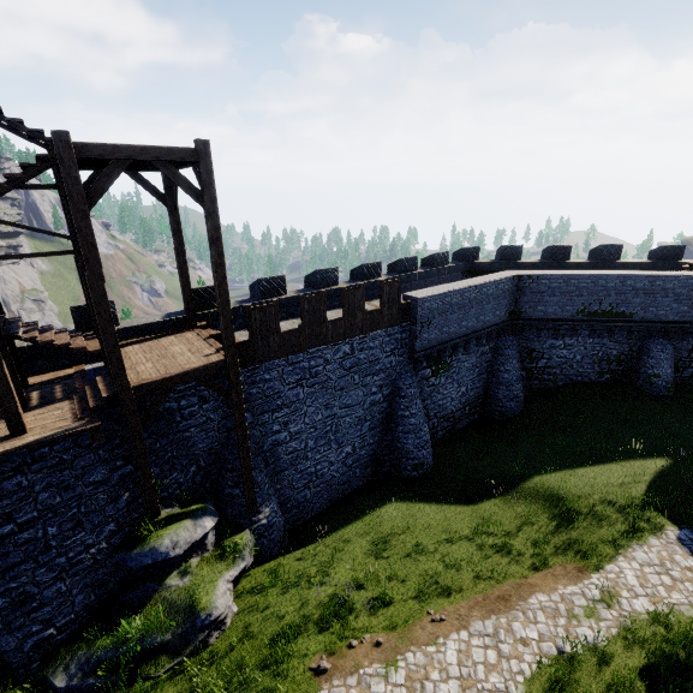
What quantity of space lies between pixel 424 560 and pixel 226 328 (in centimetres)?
1056

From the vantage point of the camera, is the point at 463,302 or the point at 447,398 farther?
the point at 447,398

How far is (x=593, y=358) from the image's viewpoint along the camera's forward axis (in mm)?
23207

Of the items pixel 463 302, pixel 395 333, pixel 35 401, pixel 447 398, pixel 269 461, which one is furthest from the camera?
pixel 447 398

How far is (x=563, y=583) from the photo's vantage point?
1171cm

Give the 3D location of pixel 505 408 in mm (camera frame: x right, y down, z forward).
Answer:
(9482, 3727, 23055)

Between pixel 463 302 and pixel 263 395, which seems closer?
pixel 263 395

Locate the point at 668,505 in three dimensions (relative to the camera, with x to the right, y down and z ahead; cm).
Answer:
(1161, 571, 1396)

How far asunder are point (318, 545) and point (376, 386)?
6.98 metres

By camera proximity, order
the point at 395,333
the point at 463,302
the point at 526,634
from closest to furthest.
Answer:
the point at 526,634
the point at 395,333
the point at 463,302

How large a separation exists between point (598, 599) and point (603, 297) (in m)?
16.0

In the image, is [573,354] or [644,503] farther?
[573,354]

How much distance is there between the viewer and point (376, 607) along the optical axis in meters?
11.7

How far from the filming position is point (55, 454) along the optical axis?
32.2 feet

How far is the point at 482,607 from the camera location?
1128 cm

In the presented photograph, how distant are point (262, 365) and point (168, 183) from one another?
22.6 feet

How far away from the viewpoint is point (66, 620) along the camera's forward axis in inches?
400

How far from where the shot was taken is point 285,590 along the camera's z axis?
12.6 metres

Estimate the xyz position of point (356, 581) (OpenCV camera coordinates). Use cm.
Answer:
(32, 788, 1298)

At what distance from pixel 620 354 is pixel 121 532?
26076 millimetres

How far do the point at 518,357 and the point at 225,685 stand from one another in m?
20.4

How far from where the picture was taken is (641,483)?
1551cm

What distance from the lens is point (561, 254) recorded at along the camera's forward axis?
24.8m
